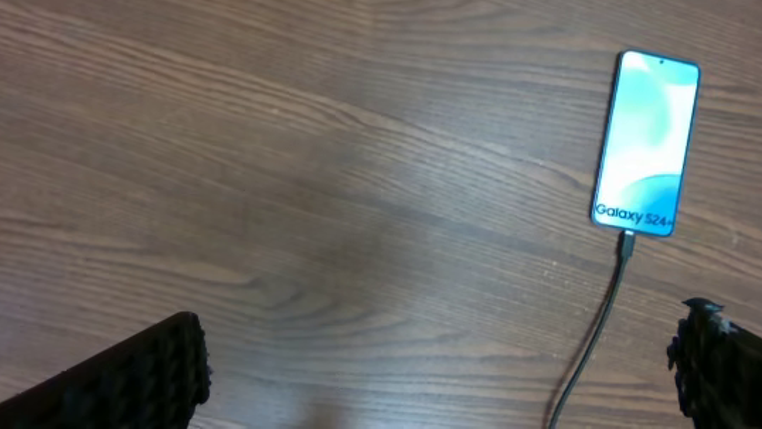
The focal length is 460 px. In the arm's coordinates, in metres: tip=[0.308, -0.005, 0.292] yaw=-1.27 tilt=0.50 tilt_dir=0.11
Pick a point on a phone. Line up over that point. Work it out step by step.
Phone: pixel (657, 79)
Where the gripper would land: (390, 228)
Error right in the image ≈ 0.233 m
Error up in the image ≈ 0.131 m
Image right, in the arm's axes = (cos(yaw), sin(yaw)) = (cos(-1.27), sin(-1.27)) = (0.296, -0.955)
Image up, in the arm's axes = (-sin(yaw), cos(yaw)) = (0.955, 0.296)
Move = error right × image right + error up × image up = 0.233 × (0.296, -0.955) + 0.131 × (0.955, 0.296) = (0.194, -0.184) m
New position = tip + move = (0.308, -0.005) + (0.194, -0.184) = (0.502, -0.189) m
Distance to move = √(0.194² + (-0.184)²) = 0.267 m
Lined up already (within 0.02 m)? 0.267 ≥ 0.02, so no
